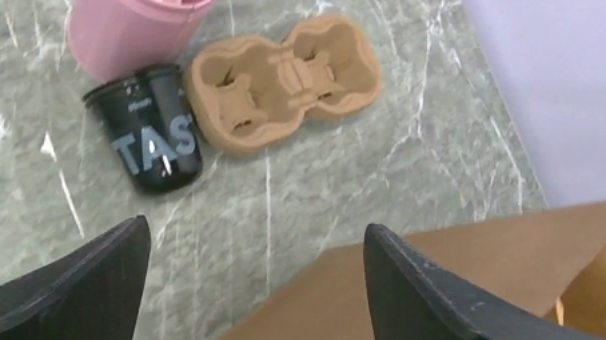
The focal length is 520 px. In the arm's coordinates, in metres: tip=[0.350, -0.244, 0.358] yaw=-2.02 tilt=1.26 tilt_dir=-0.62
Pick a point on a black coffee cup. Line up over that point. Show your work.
Black coffee cup: pixel (142, 111)
Spot straight below the gripper: (81, 307)
Error right in the picture ≈ 0.016 m
Error up in the picture ≈ 0.150 m
Picture right, in the arm's axes = (cos(yaw), sin(yaw)) = (cos(-2.02), sin(-2.02)) = (-0.434, -0.901)
Picture up, in the arm's axes = (-sin(yaw), cos(yaw)) = (0.901, -0.434)
Move = error right * picture right + error up * picture up = 0.016 * (-0.434, -0.901) + 0.150 * (0.901, -0.434) = (0.128, -0.080) m
Target = tip + move = (0.350, -0.244) + (0.128, -0.080) = (0.478, -0.324) m
Distance to move = sqrt(0.128^2 + (-0.080)^2) = 0.151 m
Lined up before moving (within 0.02 m)? 0.151 >= 0.02, so no
